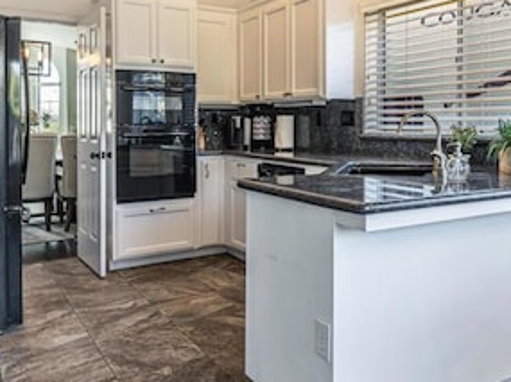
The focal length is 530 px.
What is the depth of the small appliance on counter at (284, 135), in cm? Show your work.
Endpoints: (284, 114), (284, 153)
Real size: about 34.1 cm
Size in the image = 153 - 114 = 39 px
Distance = focal length * real size / size in the image = 530 * 34.1 / 39 = 463.4 cm
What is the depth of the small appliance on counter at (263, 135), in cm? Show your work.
Endpoints: (263, 113), (262, 152)
Real size: about 36.1 cm
Size in the image = sqrt((263 - 262)^2 + (152 - 113)^2) = 39 px
Distance = focal length * real size / size in the image = 530 * 36.1 / 39 = 490.6 cm
